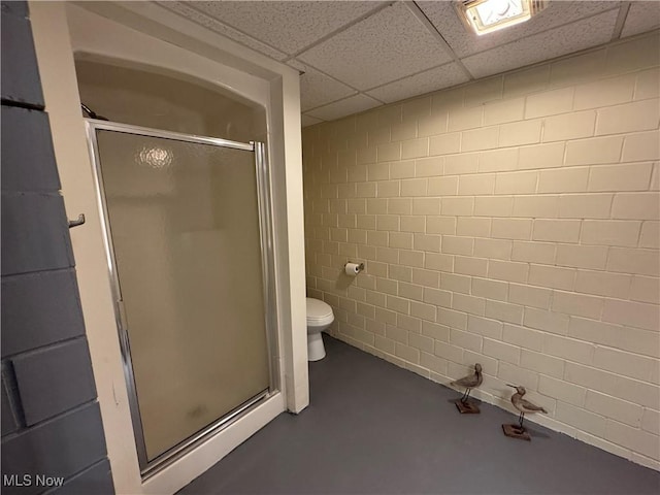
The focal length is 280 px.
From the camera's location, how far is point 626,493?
1.29m

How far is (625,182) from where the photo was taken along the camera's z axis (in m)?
1.34

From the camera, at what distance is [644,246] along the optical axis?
1323mm

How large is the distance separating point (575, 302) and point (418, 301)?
2.98 feet

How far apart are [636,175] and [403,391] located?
5.83 ft

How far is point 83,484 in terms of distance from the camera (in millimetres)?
594

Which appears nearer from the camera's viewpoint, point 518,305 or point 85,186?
point 85,186

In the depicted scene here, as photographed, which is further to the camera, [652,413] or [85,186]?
[652,413]

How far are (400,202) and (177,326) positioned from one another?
5.41 feet

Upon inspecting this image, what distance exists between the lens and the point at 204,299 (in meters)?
1.43

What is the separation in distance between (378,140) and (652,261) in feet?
5.49

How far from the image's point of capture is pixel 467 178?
1.80 meters

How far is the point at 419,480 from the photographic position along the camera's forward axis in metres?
1.37

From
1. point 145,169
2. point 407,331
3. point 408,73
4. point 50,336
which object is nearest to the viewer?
point 50,336

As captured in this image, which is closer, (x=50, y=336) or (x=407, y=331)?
(x=50, y=336)

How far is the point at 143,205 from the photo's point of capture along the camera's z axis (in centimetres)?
119

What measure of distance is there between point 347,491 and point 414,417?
643 mm

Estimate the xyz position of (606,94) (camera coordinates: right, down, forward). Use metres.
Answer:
(1.33, -0.74, 1.35)

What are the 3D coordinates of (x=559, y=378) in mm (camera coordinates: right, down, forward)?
(1302, 746, 1597)

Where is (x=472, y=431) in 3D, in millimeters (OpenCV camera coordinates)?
(841, 1083, 1656)

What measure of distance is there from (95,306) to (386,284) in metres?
1.84

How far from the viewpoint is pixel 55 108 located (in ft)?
2.87

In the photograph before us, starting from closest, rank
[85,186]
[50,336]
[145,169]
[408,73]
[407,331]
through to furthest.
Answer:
[50,336]
[85,186]
[145,169]
[408,73]
[407,331]
